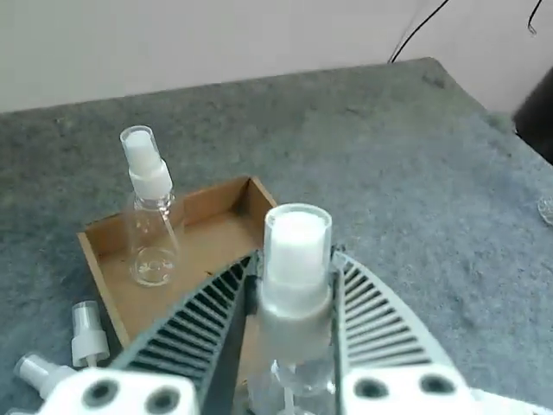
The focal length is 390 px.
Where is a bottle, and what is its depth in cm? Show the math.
Pixel: (154, 216)
Endpoints: (127, 207), (175, 204)
Size in the image = √((175 − 127)² + (207 − 204)²) = 48 px
Actual size ≈ 3.1 cm
Distance from the camera = focal length × actual size / size in the image = 390 × 3.1 / 48 = 25.2 cm
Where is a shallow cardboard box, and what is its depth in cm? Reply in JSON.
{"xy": [223, 215], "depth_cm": 37.1}
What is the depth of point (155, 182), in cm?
23.0
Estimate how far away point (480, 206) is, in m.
0.46
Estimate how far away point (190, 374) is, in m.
0.08
